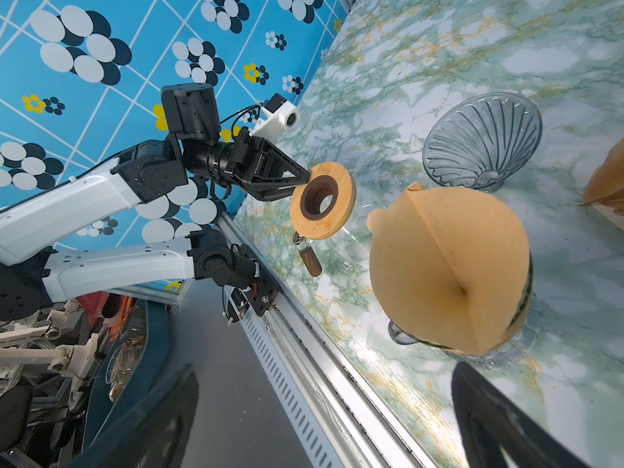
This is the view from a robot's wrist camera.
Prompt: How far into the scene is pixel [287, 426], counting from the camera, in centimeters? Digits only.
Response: 40.4

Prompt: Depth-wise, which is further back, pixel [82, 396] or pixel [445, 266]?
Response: pixel [82, 396]

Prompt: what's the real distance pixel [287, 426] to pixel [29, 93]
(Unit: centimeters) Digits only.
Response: 76.0

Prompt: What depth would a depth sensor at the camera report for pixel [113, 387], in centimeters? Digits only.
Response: 70.8

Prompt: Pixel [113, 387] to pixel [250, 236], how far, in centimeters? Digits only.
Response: 51.1

